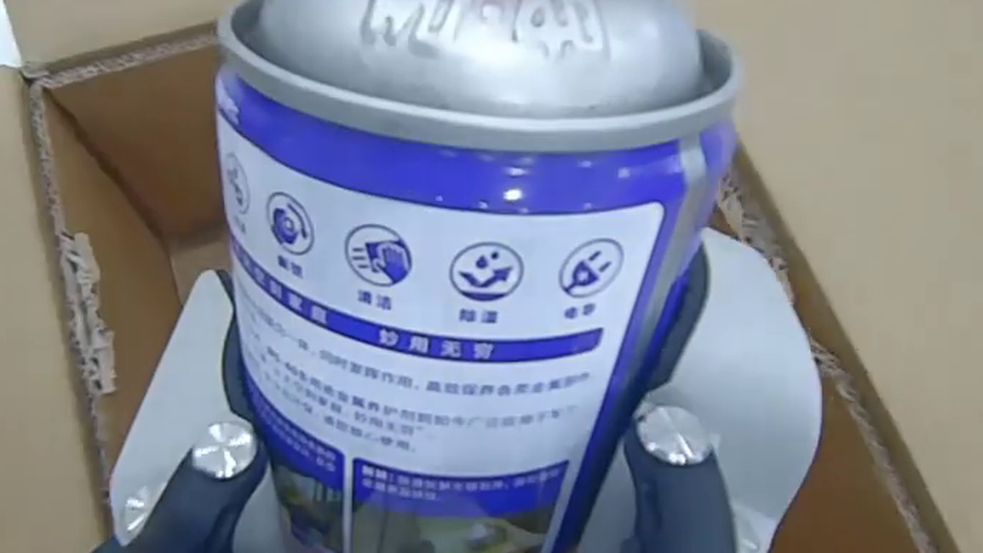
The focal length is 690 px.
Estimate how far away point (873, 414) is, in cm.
21.2
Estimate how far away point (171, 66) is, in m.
0.26
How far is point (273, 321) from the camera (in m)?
0.08
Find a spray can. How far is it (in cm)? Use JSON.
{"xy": [477, 138], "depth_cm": 6.4}
